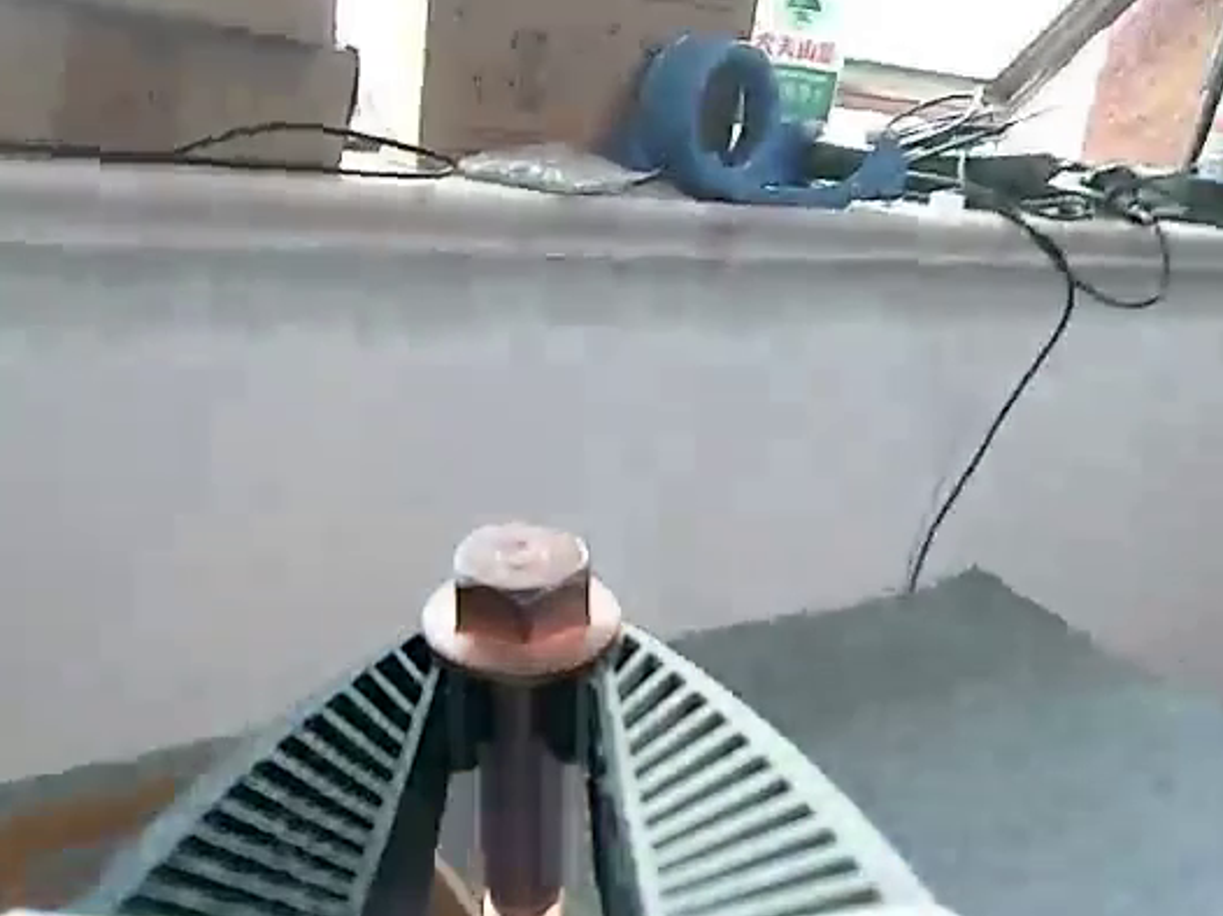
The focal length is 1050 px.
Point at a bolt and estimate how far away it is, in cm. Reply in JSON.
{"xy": [524, 580], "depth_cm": 11.8}
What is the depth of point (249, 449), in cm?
46.4
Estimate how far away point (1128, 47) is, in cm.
133.4
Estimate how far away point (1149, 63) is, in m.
1.31
